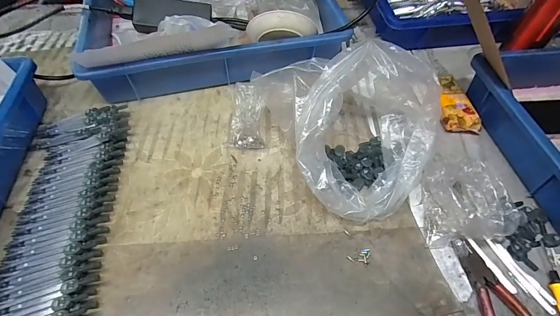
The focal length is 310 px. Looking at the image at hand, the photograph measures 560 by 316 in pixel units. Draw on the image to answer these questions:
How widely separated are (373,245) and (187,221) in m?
0.233

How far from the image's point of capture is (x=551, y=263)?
362 millimetres

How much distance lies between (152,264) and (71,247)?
91 millimetres

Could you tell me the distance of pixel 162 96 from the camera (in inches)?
20.44

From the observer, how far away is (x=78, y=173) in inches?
16.30

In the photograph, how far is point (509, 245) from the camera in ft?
1.227

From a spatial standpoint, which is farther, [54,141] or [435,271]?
[54,141]

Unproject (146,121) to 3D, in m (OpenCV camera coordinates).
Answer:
(-0.210, -0.058, 0.488)

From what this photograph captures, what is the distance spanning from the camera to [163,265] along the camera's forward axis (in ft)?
1.190

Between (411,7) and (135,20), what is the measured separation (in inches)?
19.11

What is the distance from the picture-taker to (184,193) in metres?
0.417

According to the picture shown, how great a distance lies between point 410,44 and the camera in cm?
57.6

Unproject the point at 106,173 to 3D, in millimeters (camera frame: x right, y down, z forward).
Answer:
(-233, 21, 418)

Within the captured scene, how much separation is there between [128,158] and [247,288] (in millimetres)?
251

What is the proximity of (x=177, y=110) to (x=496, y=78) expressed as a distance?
0.476 m

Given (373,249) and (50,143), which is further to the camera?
(50,143)

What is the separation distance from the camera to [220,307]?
334 mm

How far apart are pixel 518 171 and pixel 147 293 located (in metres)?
0.503

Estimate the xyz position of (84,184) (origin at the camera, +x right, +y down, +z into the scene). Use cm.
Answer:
(-25.0, 3.5, 39.9)

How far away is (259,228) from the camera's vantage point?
389 millimetres
